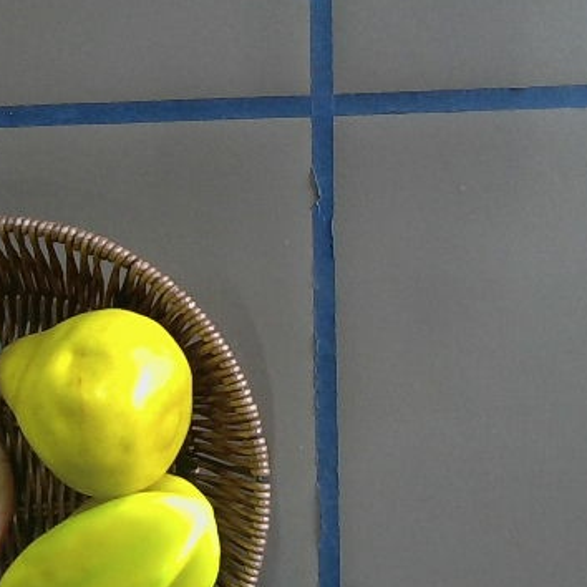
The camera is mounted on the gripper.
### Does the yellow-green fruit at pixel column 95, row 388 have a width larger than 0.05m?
yes

